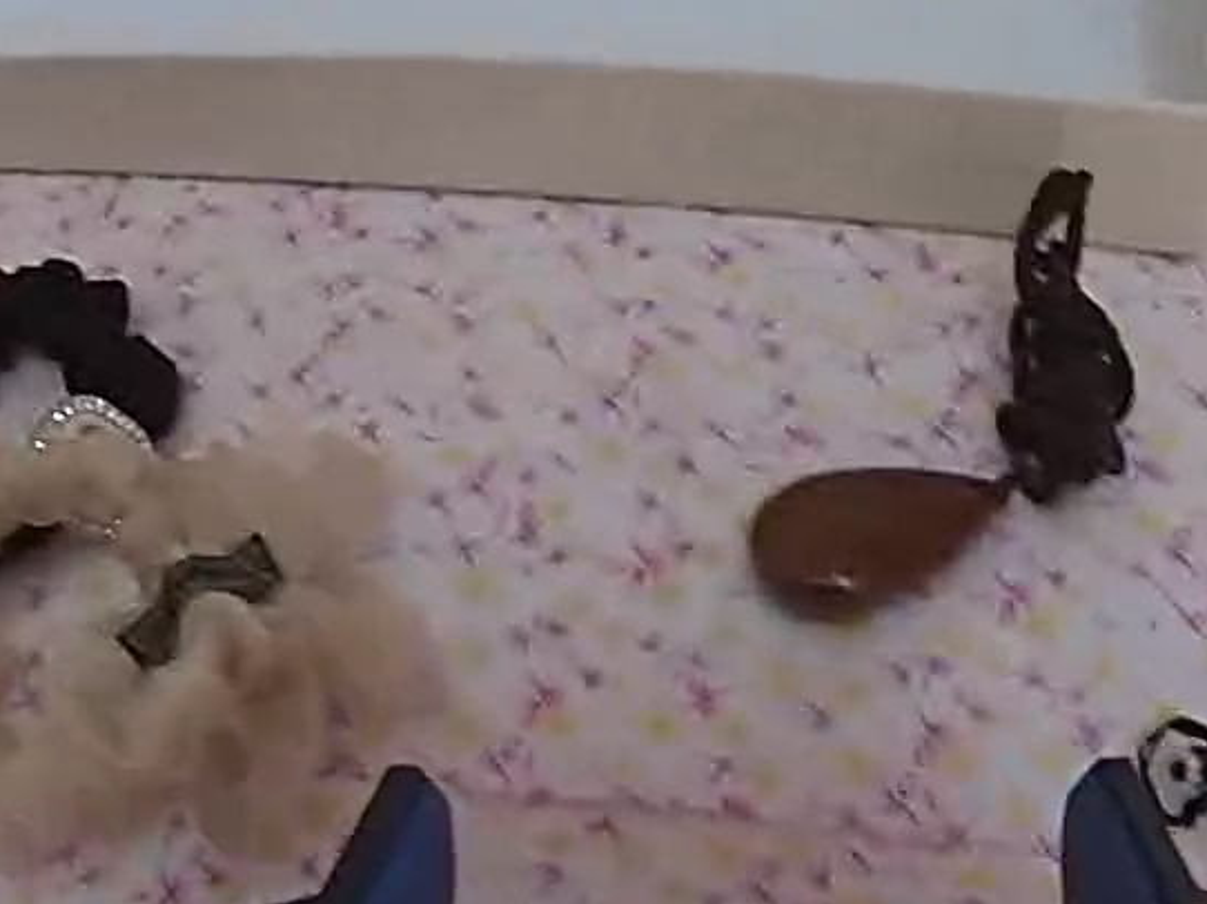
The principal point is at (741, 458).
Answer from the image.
1. Relative to the camera, where is the cream scrunchie? Axes are x right, y up, z backward; units are inches.
[-3.8, -1.8, -6.7]
2. Provide the 3D position vector of the brown pendant in the camera's frame, axes x right, y up, z backward, in inches.
[0.5, -0.7, -7.9]
